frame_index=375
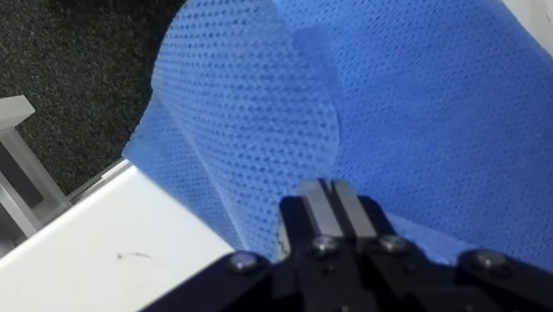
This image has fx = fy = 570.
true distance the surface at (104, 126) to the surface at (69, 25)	225 millimeters
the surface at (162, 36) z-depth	1193 millimeters
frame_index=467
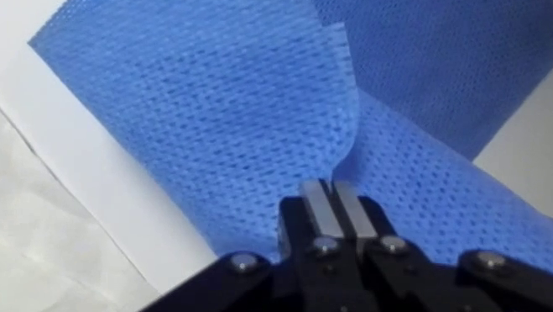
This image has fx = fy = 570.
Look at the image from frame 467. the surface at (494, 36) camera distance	366 millimeters
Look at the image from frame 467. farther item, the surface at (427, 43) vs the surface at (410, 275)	The surface at (427, 43)
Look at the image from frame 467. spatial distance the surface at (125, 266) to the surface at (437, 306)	231 millimeters
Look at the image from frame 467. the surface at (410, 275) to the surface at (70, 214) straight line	211 millimeters
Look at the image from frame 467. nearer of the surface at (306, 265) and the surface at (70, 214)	The surface at (306, 265)
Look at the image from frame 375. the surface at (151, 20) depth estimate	1186 millimeters
